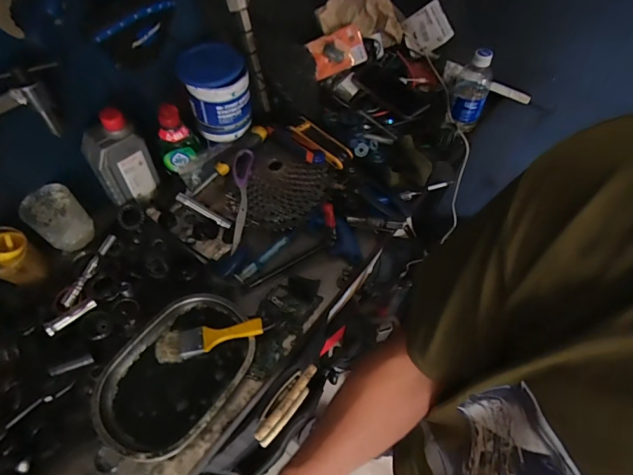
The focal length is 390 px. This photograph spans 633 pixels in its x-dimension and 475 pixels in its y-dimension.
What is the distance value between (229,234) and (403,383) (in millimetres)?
388

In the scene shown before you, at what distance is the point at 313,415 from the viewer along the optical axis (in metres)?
1.32

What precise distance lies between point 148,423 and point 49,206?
36.0 cm

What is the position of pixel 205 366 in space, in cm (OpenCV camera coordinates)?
(-15.3, 17.8, 54.5)

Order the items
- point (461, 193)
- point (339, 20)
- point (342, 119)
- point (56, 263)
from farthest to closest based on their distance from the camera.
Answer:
point (461, 193), point (339, 20), point (342, 119), point (56, 263)

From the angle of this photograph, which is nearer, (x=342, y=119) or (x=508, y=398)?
(x=508, y=398)

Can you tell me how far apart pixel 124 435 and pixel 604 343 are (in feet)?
1.75

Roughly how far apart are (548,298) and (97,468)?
1.779 feet

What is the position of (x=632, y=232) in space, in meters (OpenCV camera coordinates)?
(0.141, -0.002, 0.176)

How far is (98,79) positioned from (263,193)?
0.940 feet

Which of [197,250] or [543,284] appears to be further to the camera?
[197,250]

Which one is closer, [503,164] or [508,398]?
[508,398]

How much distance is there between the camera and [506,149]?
98.1cm

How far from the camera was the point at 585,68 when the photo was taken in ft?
2.53

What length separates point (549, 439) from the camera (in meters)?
0.22

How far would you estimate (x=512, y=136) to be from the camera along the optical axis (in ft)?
3.10

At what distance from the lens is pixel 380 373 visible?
0.41 metres

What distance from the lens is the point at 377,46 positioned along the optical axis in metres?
0.82

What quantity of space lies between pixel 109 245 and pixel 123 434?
0.950 feet

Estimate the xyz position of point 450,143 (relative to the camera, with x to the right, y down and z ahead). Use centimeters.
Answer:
(26.9, -18.8, 79.2)

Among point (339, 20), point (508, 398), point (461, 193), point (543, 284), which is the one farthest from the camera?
point (461, 193)

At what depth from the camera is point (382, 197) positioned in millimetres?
693

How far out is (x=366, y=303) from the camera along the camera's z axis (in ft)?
4.68
